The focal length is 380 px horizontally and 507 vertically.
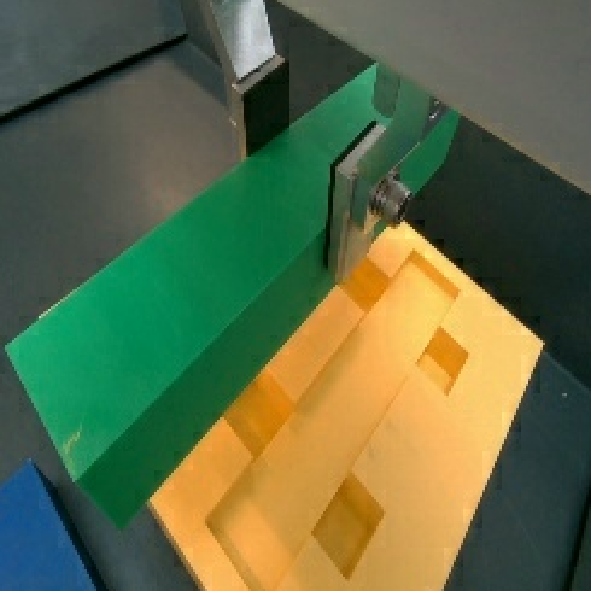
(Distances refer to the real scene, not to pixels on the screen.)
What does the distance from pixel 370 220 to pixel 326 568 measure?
0.421ft

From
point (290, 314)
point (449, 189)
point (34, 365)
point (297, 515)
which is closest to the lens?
point (34, 365)

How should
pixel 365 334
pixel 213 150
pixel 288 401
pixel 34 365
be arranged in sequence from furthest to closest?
1. pixel 213 150
2. pixel 365 334
3. pixel 288 401
4. pixel 34 365

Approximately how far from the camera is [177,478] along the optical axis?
0.18 m

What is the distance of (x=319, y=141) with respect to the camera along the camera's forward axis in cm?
14.7

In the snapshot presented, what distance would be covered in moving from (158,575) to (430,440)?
0.541 feet

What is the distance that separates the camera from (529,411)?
0.982ft

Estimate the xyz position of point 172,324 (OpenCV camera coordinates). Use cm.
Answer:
(-3.4, 0.6, 10.1)

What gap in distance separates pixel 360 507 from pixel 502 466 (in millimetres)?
131

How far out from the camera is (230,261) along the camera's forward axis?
0.11 meters

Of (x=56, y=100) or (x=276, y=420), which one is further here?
(x=56, y=100)

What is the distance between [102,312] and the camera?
0.10 metres

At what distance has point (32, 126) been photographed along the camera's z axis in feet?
1.18

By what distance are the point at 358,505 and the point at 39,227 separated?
0.30 meters

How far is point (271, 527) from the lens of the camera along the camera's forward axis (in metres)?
0.19

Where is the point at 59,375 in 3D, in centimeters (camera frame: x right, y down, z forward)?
(-6.0, 1.5, 9.2)

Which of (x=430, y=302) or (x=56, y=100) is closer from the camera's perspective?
(x=430, y=302)

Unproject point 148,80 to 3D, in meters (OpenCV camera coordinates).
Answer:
(-0.169, -0.185, 0.423)

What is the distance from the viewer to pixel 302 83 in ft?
1.27

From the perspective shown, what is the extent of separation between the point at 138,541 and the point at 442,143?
233 millimetres

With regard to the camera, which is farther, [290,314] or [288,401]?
[288,401]

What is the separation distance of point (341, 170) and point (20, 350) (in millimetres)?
94

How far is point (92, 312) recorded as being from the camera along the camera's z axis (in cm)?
10.1
